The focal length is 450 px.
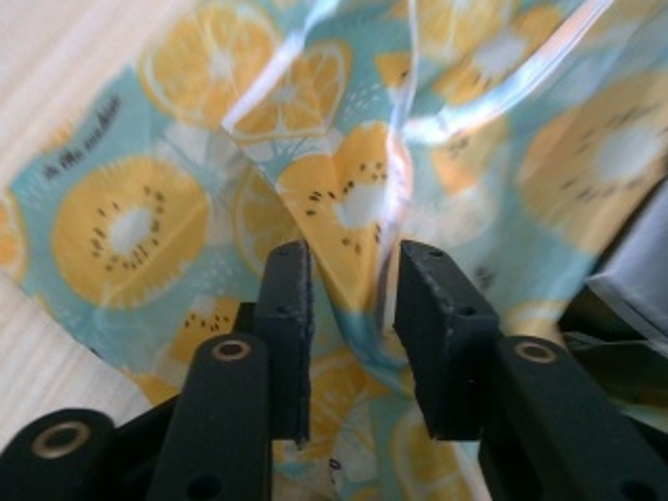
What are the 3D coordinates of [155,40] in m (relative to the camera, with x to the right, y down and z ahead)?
(-0.067, -0.079, 0.167)

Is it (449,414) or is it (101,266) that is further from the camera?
(101,266)

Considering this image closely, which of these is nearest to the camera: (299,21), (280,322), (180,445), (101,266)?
(180,445)

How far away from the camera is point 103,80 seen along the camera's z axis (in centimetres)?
16.7

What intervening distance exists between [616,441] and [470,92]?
130mm

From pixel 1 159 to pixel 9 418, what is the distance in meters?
0.091

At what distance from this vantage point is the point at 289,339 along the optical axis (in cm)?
7.6

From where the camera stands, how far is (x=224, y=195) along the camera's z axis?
14.8 centimetres

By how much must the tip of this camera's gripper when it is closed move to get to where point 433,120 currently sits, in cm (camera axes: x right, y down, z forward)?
(2.8, -5.1, 4.0)

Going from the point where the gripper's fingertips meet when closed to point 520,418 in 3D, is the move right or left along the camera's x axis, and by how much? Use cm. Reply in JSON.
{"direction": "right", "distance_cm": 2.0}

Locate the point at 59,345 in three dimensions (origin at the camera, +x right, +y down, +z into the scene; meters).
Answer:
(-0.091, 0.031, 0.145)

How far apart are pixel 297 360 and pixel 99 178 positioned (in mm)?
111

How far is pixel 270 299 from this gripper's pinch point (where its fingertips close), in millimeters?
37

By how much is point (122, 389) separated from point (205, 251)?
50 mm

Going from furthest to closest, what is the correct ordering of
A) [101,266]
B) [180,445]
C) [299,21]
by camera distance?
[299,21]
[101,266]
[180,445]

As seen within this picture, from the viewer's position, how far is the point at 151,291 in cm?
13.6

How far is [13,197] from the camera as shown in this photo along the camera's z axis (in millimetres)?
147

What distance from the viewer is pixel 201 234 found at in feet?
0.471

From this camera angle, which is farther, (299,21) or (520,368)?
(299,21)

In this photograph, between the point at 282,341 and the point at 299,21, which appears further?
the point at 299,21

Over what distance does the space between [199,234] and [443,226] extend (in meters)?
0.077

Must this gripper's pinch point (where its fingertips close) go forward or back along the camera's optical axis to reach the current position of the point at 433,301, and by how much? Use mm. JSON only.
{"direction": "back", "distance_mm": 32}

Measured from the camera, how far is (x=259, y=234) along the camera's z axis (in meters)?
0.141

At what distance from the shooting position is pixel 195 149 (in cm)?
15.3

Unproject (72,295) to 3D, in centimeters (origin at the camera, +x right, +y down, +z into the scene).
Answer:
(-8.1, 1.4, 13.6)

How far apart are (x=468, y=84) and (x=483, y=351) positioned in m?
0.113

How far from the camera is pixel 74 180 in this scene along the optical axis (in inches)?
5.81
